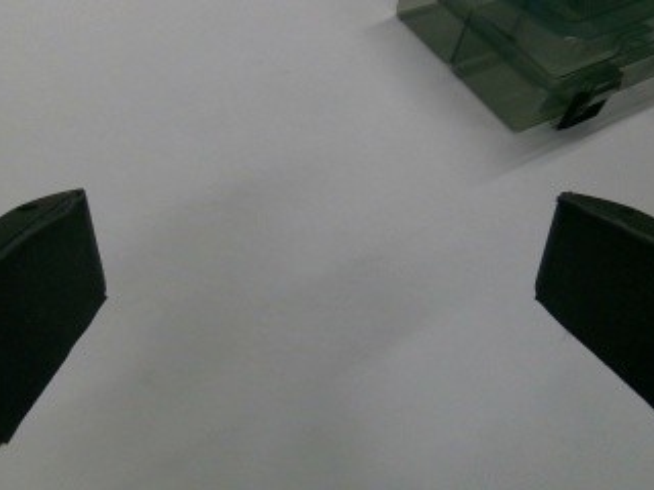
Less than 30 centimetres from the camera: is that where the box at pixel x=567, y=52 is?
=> yes
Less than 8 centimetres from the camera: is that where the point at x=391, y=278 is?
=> no
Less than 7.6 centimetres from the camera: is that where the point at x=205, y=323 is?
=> no
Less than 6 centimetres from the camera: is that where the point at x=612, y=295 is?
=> no
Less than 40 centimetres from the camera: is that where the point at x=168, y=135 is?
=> yes
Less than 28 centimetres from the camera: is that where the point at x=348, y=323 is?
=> yes
